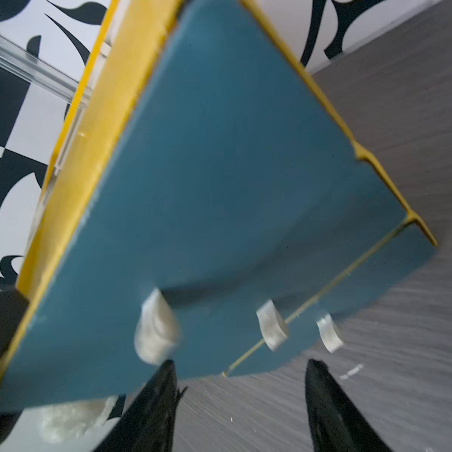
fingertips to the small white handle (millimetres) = 48
